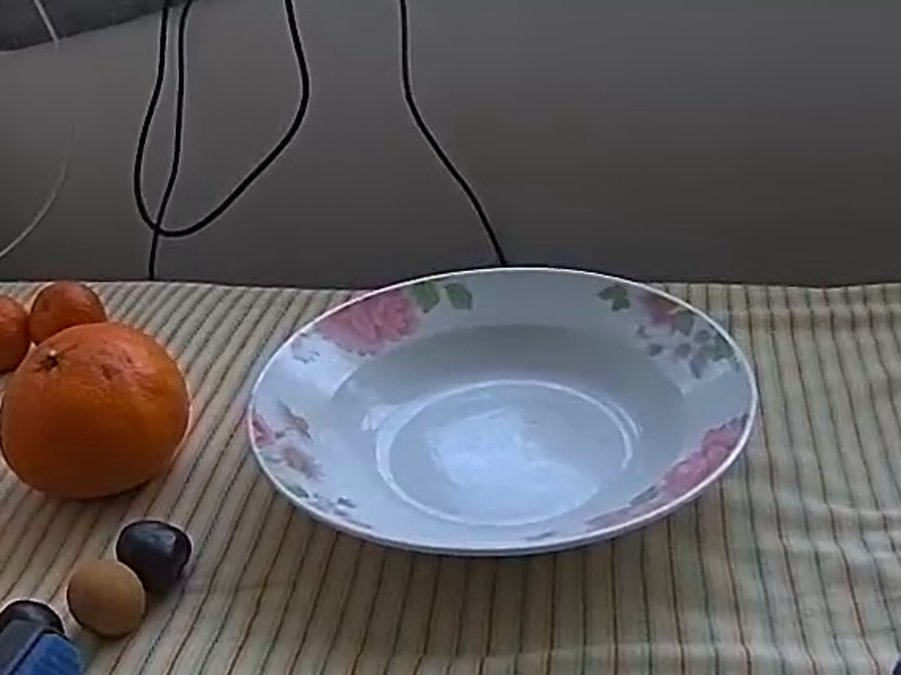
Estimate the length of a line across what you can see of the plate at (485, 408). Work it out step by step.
Actual size ~ 17.5 cm
Edges: (247, 422), (756, 399)
Size in pixels = sqrt((756 - 247)**2 + (422 - 399)**2) = 510 px
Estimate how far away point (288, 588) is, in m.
0.306
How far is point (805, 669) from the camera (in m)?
0.255
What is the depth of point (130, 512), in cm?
34.2
